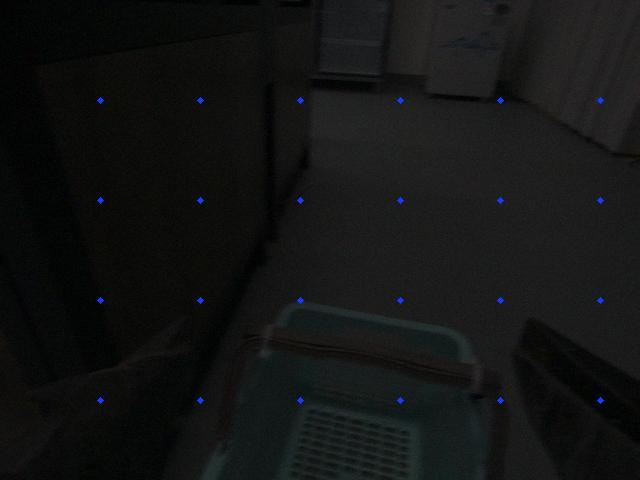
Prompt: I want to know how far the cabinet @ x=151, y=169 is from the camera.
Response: 440 mm.

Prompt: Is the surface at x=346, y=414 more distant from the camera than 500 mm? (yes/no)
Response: Yes.

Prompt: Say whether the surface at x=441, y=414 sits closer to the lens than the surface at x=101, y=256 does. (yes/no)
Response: No.

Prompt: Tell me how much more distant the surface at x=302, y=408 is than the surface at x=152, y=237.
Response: 226 mm.

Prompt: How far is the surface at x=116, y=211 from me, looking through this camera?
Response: 371 mm.

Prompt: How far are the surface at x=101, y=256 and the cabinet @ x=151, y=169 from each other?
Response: 132 mm.

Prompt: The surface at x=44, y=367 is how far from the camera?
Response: 334 mm.

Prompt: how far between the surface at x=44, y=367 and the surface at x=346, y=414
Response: 479 mm.

